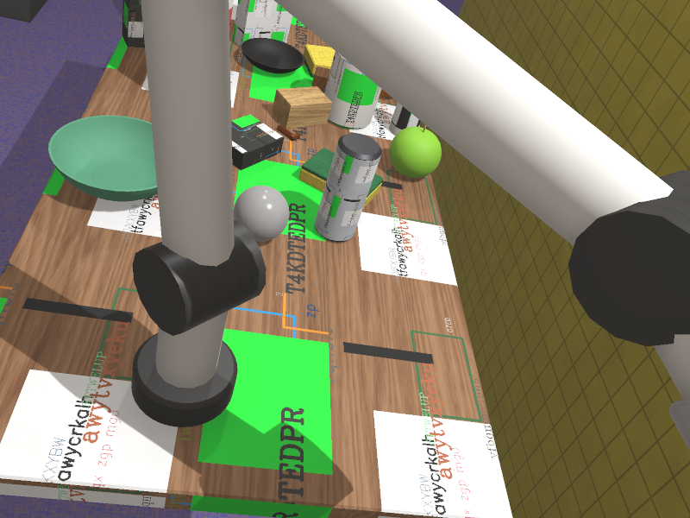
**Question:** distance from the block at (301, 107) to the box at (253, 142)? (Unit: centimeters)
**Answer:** About 12.6 cm, straight-line.

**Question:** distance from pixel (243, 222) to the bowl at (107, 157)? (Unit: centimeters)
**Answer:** About 21.8 cm, straight-line.

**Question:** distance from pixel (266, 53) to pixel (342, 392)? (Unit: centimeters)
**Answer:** About 72.0 cm, straight-line.

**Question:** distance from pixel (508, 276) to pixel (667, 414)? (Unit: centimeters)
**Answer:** About 50.8 cm, straight-line.

